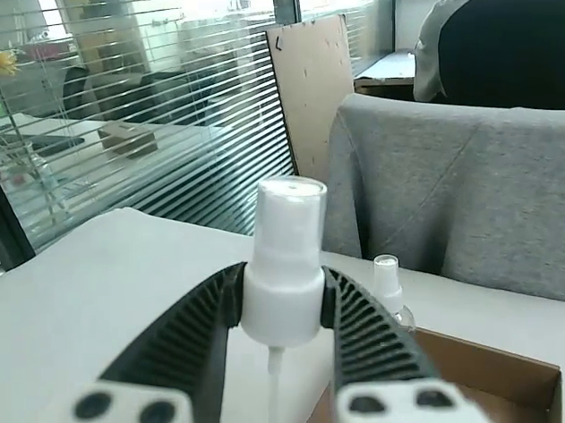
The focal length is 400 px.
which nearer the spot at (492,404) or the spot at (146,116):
the spot at (492,404)
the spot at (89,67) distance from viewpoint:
807mm
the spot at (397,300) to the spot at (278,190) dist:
223mm
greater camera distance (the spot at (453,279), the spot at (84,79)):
the spot at (84,79)
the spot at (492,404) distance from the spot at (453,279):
179mm
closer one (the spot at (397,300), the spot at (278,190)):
the spot at (278,190)
